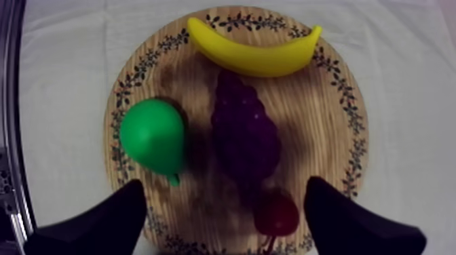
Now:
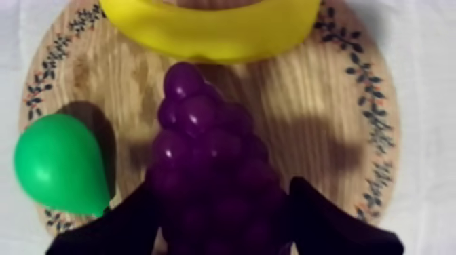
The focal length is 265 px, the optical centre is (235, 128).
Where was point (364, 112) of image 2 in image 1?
[344, 108]
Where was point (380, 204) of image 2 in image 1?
[360, 168]
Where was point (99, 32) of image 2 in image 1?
[182, 52]
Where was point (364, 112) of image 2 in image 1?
[344, 107]
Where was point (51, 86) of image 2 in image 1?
[140, 84]
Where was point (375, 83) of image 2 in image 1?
[349, 90]
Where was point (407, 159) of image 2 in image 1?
[375, 140]
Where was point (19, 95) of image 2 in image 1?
[105, 90]
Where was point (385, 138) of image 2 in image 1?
[358, 123]
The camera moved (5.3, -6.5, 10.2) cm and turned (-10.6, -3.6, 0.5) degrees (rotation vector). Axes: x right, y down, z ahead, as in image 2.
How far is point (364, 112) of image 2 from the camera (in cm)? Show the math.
Match in image 1: (344, 107)
Lens distortion: too large to triangulate
Depth: about 16.7 cm
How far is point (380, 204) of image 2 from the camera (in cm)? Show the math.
Match in image 1: (360, 168)
Lens distortion: too large to triangulate
Depth: about 17.3 cm
